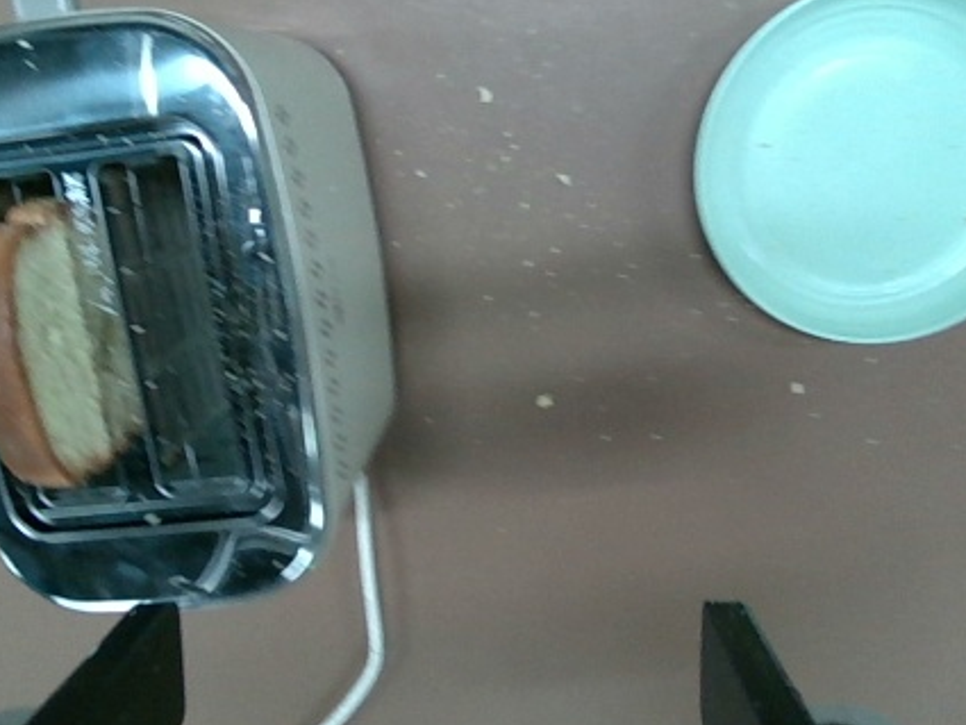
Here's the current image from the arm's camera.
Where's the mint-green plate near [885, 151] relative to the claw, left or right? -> Right.
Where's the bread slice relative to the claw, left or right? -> Left.
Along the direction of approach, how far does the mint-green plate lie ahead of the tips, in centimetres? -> 33.7 cm.
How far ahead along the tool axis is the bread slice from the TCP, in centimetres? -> 15.8 cm.
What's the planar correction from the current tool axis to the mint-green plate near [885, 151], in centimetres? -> Right by 22.5 cm; up by 10.9 cm.
